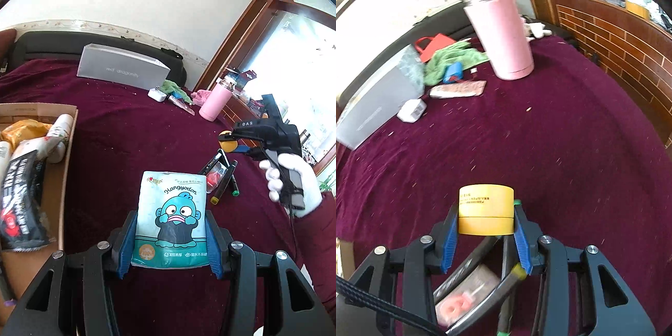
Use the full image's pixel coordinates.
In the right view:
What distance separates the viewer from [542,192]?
161mm

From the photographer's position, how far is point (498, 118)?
21.3 centimetres

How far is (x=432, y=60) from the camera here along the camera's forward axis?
32.5 cm

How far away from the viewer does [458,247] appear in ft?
0.513

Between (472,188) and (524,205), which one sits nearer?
(472,188)

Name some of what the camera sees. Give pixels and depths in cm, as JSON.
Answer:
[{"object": "yellow jar", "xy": [486, 209], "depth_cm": 9.8}]

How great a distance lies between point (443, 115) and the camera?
0.247 m

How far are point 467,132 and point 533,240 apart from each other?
177 millimetres

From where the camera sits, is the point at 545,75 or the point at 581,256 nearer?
the point at 581,256

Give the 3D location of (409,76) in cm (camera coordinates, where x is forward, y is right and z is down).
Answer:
(23.9, -18.3, -18.7)

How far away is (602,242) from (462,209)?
137 mm

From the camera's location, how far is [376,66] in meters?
0.789

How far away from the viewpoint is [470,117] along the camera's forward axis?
228 millimetres

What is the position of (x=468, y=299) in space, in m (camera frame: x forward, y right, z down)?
(0.115, -0.030, 0.132)

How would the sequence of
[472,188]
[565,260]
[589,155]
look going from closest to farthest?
[565,260], [472,188], [589,155]

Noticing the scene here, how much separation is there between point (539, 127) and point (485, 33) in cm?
15.4

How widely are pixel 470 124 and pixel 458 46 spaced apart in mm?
302

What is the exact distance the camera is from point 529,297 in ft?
0.389
